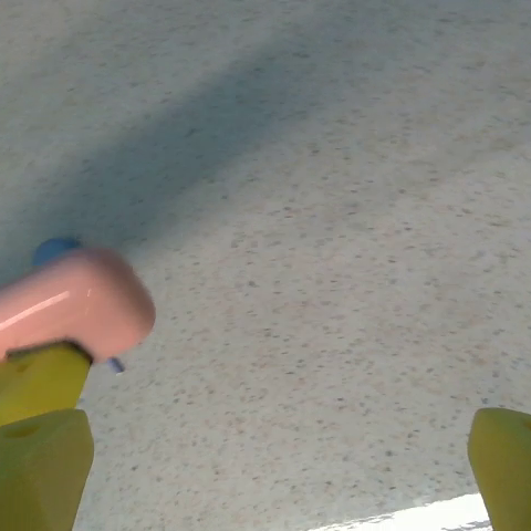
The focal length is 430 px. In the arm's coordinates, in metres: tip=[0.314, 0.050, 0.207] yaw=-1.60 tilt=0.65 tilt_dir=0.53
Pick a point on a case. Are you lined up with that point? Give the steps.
Case: pixel (61, 304)
Spot straight below the gripper: (393, 345)
Gap right in the image ~ -0.084 m
Gap up in the image ~ 0.028 m
Image right, in the arm's axes = (cos(yaw), sin(yaw)) = (cos(-1.60), sin(-1.60)) = (-0.029, -1.000)
Image up, in the arm's axes = (-sin(yaw), cos(yaw)) = (1.000, -0.029)
Move = gap right * image right + gap up * image up = -0.084 * (-0.029, -1.000) + 0.028 * (1.000, -0.029) = (0.030, 0.083) m
Target = tip + move = (0.314, 0.050) + (0.030, 0.083) = (0.344, 0.133) m
Distance to move = sqrt(0.030**2 + 0.083**2) = 0.088 m
Lined up (within 0.02 m)? 0.088 >= 0.02, so no
